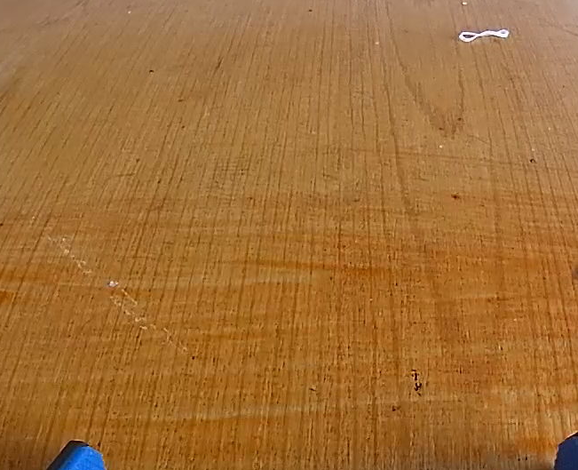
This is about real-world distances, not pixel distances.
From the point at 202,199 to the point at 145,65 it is 93 mm.
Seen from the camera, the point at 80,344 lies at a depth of 129 mm.
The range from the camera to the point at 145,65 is 220 mm.
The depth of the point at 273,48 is 221 mm.
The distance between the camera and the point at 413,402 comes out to 114 mm.
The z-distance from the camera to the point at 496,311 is 129 mm.
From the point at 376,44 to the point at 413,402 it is 157 mm.
